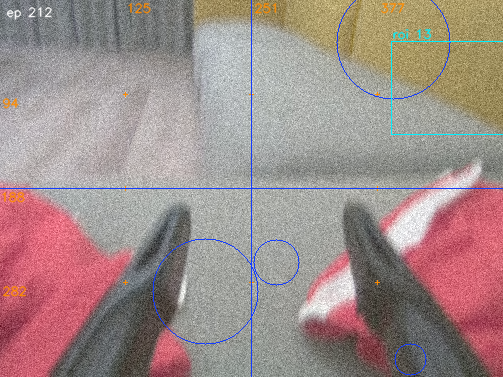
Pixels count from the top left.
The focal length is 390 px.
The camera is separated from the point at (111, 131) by 153 centimetres.
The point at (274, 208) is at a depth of 34 centimetres.
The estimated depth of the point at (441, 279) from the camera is 22 centimetres.
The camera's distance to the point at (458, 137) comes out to 64 centimetres.
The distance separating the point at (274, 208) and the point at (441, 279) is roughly 16 centimetres.
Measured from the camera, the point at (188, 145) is 144 centimetres away.
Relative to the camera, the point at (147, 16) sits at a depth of 324 centimetres.
